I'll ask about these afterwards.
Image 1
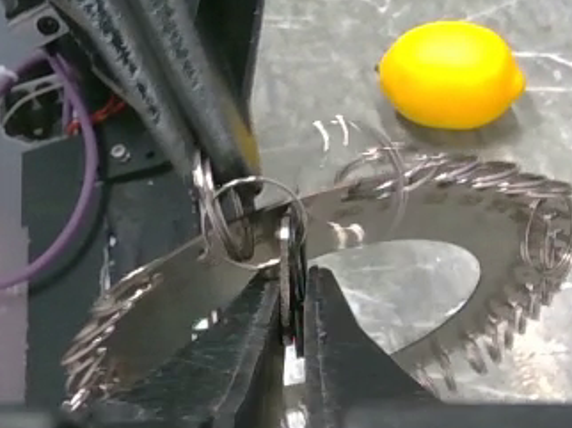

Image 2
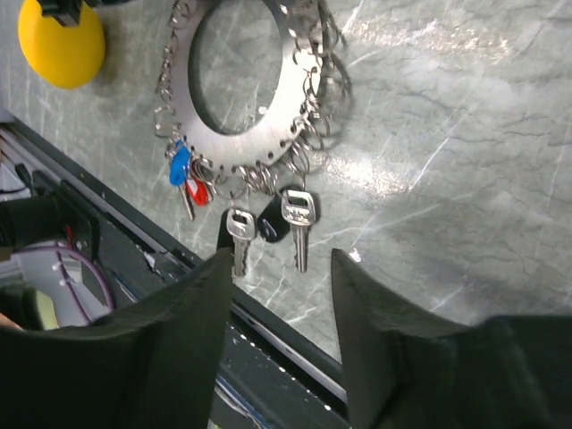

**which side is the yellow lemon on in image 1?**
right

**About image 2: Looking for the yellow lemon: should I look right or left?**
left

